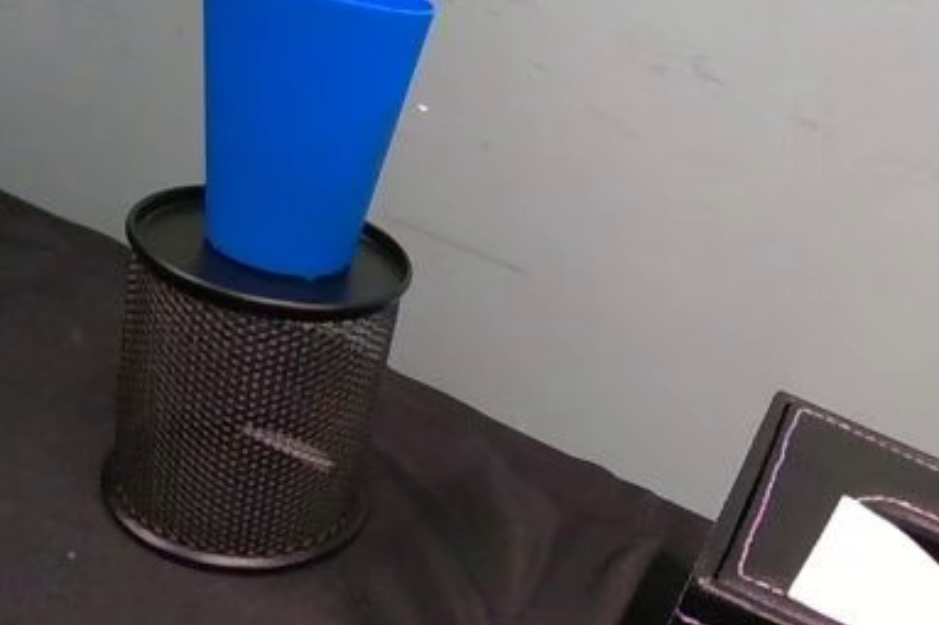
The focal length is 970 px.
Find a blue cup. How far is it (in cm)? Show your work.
Location: (310, 37)
Edges: (206, 86), (388, 144)
Apparent size = √((388 − 206)² + (144 − 86)²) = 191 px
Real size ≈ 5.1 cm
Distance = focal length × real size ÷ apparent size = 970 × 5.1 ÷ 191 = 25.9 cm
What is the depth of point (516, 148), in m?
0.695
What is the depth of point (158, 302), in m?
0.268
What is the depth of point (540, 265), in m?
0.726
